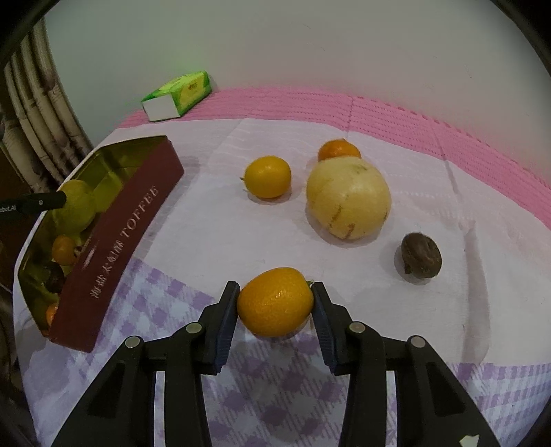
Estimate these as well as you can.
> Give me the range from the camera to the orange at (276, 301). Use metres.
0.094 m.
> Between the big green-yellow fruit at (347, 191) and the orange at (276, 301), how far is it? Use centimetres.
7.9 cm.
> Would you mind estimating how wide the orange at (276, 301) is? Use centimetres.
3.7 cm.
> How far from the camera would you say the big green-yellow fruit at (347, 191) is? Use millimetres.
125 mm.
